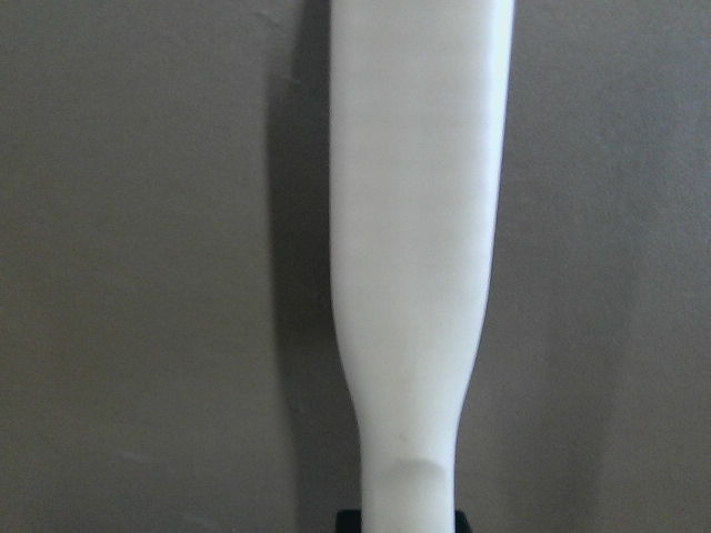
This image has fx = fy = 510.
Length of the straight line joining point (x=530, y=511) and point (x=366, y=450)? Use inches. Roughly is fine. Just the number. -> 3
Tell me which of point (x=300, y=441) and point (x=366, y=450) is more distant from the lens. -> point (x=300, y=441)
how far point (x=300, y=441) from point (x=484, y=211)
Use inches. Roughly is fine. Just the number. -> 4
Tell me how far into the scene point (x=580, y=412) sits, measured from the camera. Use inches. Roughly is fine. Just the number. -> 7
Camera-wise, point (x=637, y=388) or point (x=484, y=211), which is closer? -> point (x=484, y=211)
